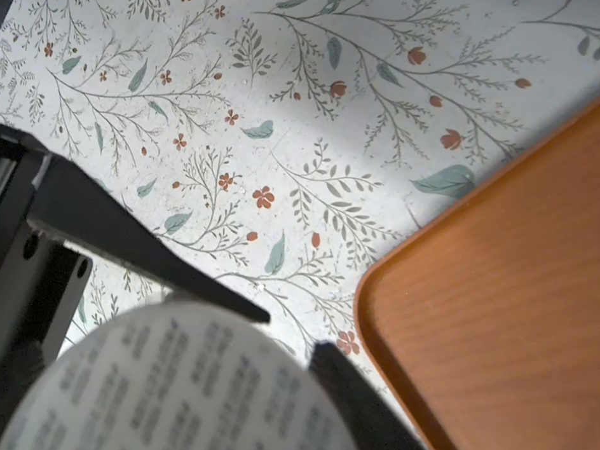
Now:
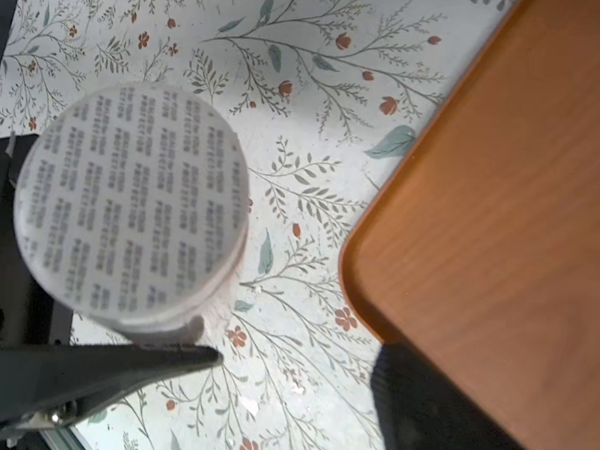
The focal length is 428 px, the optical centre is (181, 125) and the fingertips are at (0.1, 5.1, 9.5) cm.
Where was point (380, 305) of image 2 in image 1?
[389, 340]
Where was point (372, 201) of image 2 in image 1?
[409, 236]
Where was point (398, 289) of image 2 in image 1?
[413, 331]
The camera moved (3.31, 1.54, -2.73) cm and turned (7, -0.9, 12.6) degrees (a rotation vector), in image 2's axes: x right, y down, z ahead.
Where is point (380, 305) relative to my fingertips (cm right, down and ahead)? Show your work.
Match in image 1: (389, 340)
Lens distortion: small
Corrected for the turn = (389, 340) rotated by (-7, 0.9, -12.6) degrees = (463, 355)
Parallax in x = 463 − 380 = 83 px
Pixels from centre = 463 − 181 = 282 px
Depth = (focal length × move right − pixels from centre × move ahead) ÷ parallax = (428 × 3.31 − 282 × (-2.73)) ÷ 83 = (1416.68 − (-769.86)) ÷ 83 = 2186.54 ÷ 83 = 26.3 cm
Right of the camera ≈ 12.3 cm
Down from the camera ≈ 10.4 cm
Offset = (right, down, depth) − fingertips = (12.3, 10.4, 26.3) − (0.1, 5.1, 9.5) = (12.2, 5.3, 16.8) cm
If I closed now, would that point be between the fingertips? no
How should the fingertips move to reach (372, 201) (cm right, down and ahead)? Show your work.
Match in image 1: (409, 236)
Lens distortion: small
Corrected for the turn = (409, 236) rotated by (-7, 0.9, -12.6) degrees = (451, 238)
Parallax in x = 451 − 372 = 79 px
Pixels from centre = 451 − 181 = 270 px
Depth = (focal length × move right − pixels from centre × move ahead) ÷ parallax = (428 × 3.31 − 270 × (-2.73)) ÷ 79 = (1416.68 − (-737.1)) ÷ 79 = 2153.78 ÷ 79 = 27.3 cm
Right of the camera ≈ 12.2 cm
Down from the camera ≈ 4.5 cm
Offset = (right, down, depth) − fingertips = (12.2, 4.5, 27.3) − (0.1, 5.1, 9.5) = (12.1, -0.6, 17.8) cm
If I closed now, would that point be between the fingertips? no
